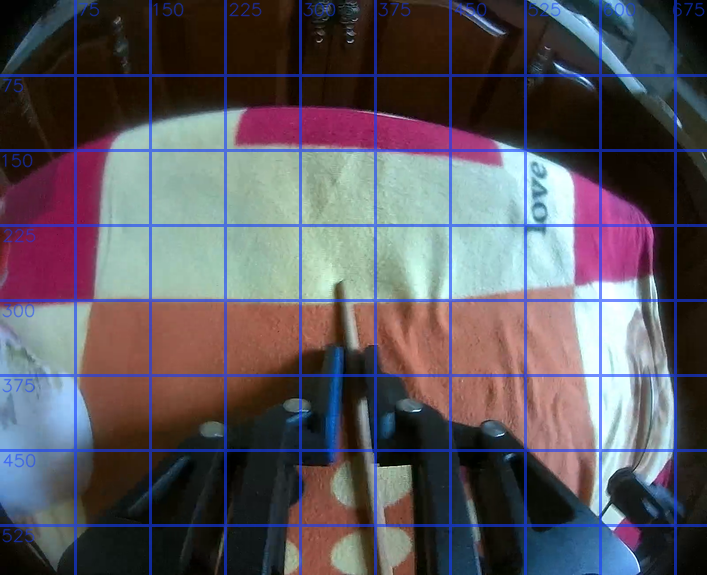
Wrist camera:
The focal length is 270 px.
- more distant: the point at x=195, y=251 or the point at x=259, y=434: The point at x=195, y=251
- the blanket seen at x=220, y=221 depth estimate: 0.127 m
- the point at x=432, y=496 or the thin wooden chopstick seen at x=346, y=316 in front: The point at x=432, y=496
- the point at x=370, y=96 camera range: 0.444 m
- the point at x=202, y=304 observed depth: 0.126 m
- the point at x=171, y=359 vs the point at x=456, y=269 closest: The point at x=171, y=359
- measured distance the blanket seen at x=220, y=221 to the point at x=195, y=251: 0.021 m
